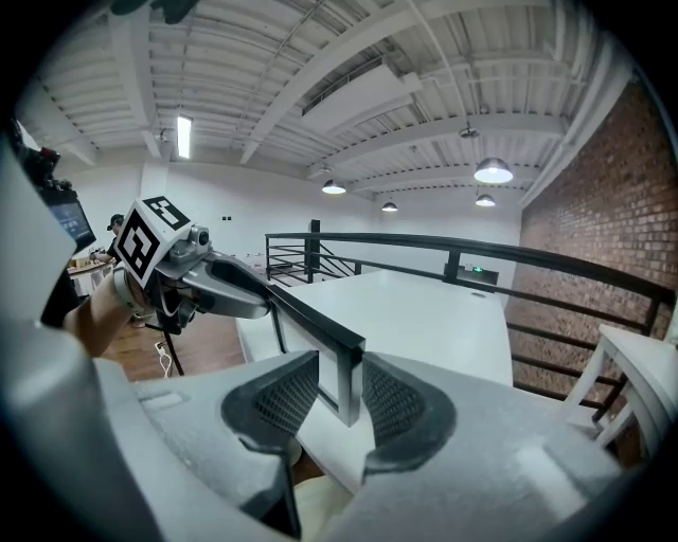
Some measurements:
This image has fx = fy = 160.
depth of point (256, 333)
It's 0.27 m away.
Give an estimate of the distance between point (222, 235) and point (256, 333).
Straight line: 3.99 m.
I need to know: is point (219, 164) over 1.1 m from the camera?
Yes.
Compare the depth of point (363, 217) and point (251, 160); which is closer to the camera?
Point (251, 160) is closest.
